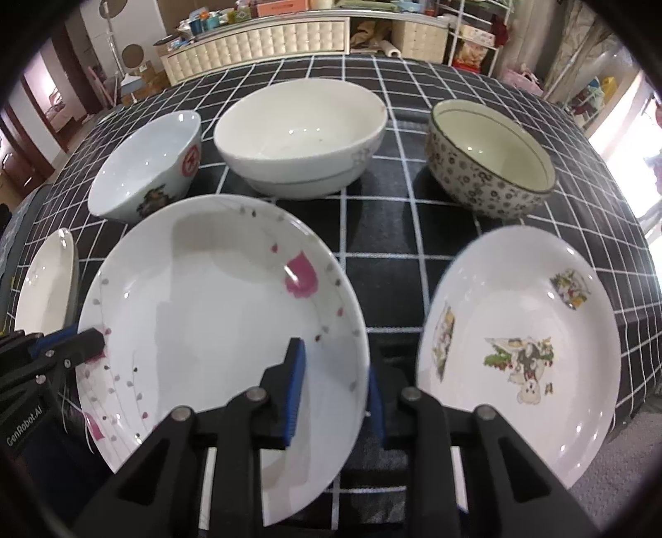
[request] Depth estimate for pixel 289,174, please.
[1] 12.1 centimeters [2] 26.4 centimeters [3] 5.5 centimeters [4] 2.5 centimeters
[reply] 1
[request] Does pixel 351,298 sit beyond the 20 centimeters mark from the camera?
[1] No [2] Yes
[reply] 1
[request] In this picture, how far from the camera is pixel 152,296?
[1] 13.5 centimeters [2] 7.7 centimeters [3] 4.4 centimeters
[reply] 1
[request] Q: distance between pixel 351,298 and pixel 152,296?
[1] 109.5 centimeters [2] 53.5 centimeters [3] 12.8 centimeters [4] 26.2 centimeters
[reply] 3
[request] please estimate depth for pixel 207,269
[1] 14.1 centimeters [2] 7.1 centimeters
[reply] 1
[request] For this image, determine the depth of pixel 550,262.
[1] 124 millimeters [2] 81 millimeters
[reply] 1
